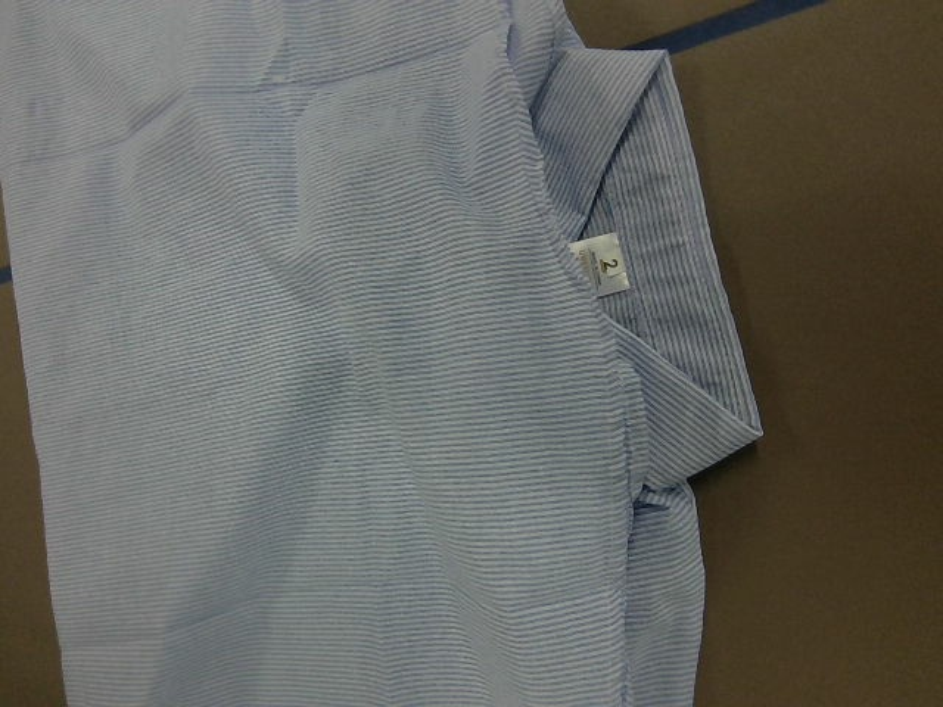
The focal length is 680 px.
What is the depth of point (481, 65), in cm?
29.3
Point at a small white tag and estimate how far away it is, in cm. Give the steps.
Location: (600, 257)
Edge pixels: (592, 238), (608, 293)
Size in the image = sqrt((608 - 592)**2 + (293 - 238)**2) = 57 px
Actual size ~ 2.6 cm
Depth = focal length * actual size / size in the image = 680 * 2.6 / 57 = 31.0 cm
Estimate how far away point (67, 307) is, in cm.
39.5
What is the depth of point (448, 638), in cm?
30.6
